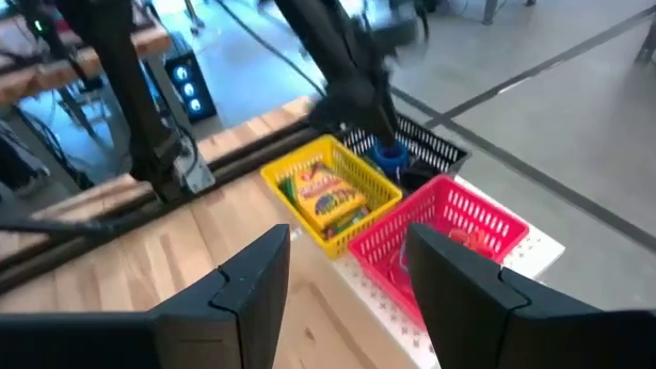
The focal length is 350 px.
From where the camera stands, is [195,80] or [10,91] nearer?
[10,91]

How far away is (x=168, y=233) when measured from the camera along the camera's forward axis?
0.652 m

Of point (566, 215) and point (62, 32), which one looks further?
point (566, 215)

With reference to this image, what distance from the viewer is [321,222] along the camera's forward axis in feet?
1.312

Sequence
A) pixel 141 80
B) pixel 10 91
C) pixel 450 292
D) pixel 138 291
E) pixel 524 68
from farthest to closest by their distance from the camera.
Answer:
1. pixel 524 68
2. pixel 10 91
3. pixel 138 291
4. pixel 141 80
5. pixel 450 292

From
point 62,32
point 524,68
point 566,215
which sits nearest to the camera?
point 62,32

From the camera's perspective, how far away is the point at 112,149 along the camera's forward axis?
228.8 cm

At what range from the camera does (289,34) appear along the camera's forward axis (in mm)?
3394

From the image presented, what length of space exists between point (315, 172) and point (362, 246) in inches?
5.52

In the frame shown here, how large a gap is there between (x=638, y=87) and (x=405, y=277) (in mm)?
2689

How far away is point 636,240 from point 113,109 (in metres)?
3.152

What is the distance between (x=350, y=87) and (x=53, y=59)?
1.494 m

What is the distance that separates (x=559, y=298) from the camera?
0.064 metres

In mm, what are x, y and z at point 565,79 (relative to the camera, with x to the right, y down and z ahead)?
(1601, -707, 2338)

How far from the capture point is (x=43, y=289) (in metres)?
0.590

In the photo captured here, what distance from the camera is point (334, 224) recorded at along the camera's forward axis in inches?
16.14

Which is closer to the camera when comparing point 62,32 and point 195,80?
point 62,32

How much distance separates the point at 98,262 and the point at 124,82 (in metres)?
0.339

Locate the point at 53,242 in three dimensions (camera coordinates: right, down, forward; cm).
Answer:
(-51.6, 11.0, 64.0)

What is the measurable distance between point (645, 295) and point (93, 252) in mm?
1772

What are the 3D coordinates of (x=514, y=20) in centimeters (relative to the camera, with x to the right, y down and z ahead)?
(163.7, -143.5, 304.0)

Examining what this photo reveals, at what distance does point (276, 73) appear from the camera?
9.422 feet

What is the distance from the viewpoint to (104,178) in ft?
6.754
